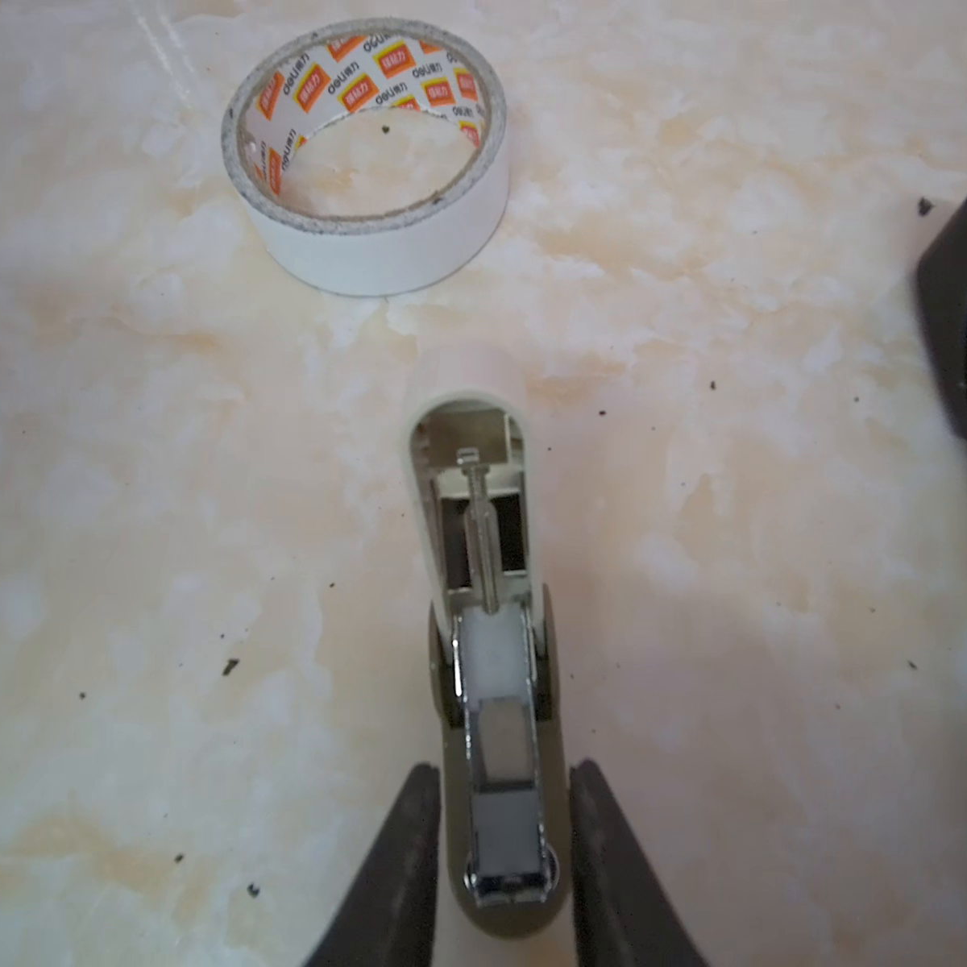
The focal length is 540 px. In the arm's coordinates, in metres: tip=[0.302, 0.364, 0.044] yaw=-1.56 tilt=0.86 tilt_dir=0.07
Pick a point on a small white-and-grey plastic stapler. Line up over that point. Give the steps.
Small white-and-grey plastic stapler: at (488, 637)
Spot straight below the gripper: (498, 785)
Offset right in the picture ≈ -0.001 m
Offset up in the picture ≈ 0.026 m
Picture right, in the arm's axes = (cos(yaw), sin(yaw)) = (cos(-1.56), sin(-1.56)) = (0.011, -1.000)
Picture up, in the arm's axes = (-sin(yaw), cos(yaw)) = (1.000, 0.011)
Move = offset right * picture right + offset up * picture up = -0.001 * (0.011, -1.000) + 0.026 * (1.000, 0.011) = (0.026, 0.001) m
New position = tip + move = (0.302, 0.364) + (0.026, 0.001) = (0.328, 0.365) m
Distance to move = sqrt(0.026^2 + 0.001^2) = 0.026 m
Lined up already (within 0.02 m)? 0.026 >= 0.02, so no
